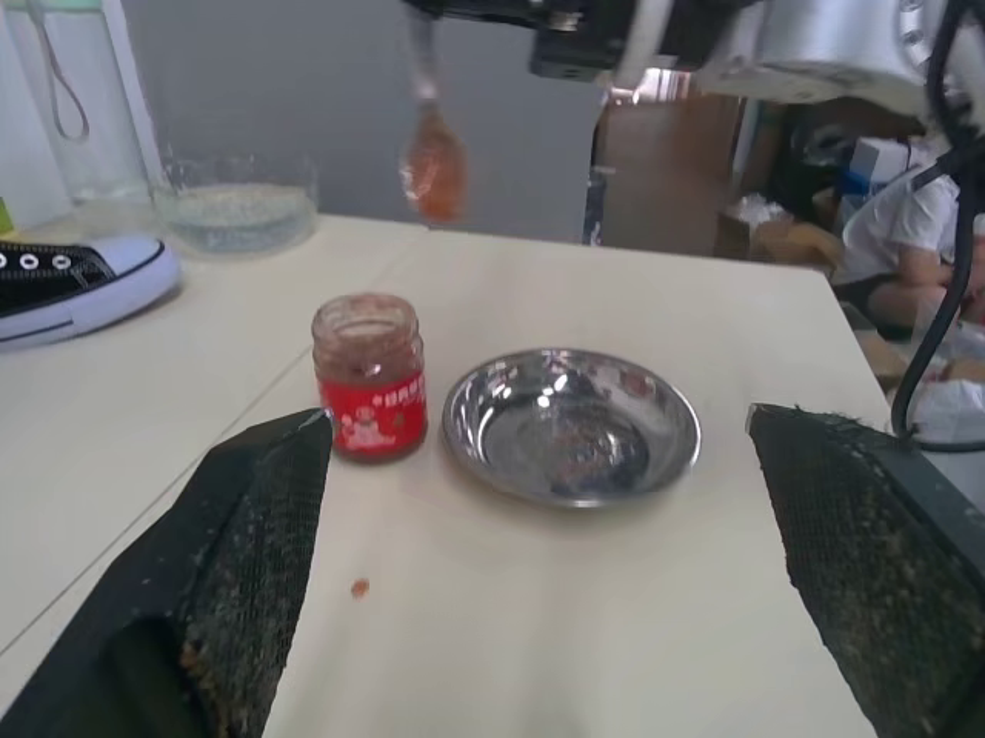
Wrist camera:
1. Tell me how wide the jam jar is. I need it in centimeters. Return JSON.
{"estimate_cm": 5.4}
2. Before I go further, how long is the jam jar, in centimeters? Return JSON.
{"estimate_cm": 9.1}
3. Could you work out the distance between the jam jar @ (367, 337) and the round steel dish @ (559, 426), in centimeters? Return JSON.
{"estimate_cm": 12.9}
